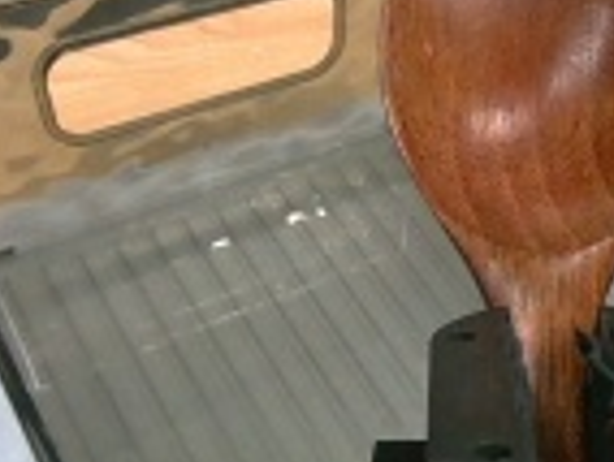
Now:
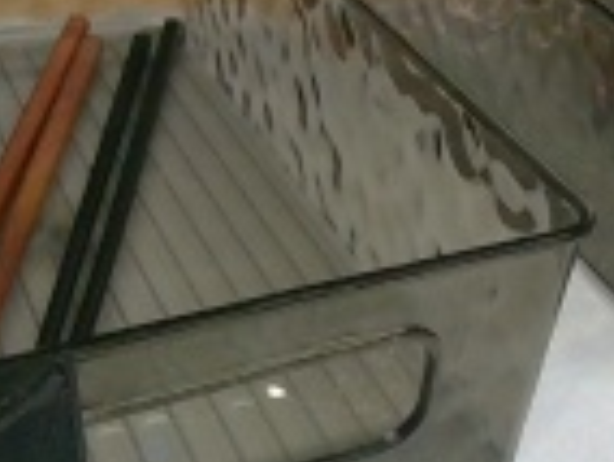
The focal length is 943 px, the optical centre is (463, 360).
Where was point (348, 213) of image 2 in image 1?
out of view
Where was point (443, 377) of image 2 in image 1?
out of view
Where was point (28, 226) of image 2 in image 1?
out of view
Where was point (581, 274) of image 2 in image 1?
out of view
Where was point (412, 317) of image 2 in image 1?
out of view
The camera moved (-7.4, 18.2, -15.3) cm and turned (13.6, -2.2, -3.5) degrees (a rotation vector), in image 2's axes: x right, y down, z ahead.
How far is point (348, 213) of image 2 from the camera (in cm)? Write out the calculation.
In image 1: out of view, so can't triangulate
Estimated depth ≈ 27.9 cm
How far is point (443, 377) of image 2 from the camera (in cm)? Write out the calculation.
In image 1: out of view, so can't triangulate
Estimated depth ≈ 18.6 cm
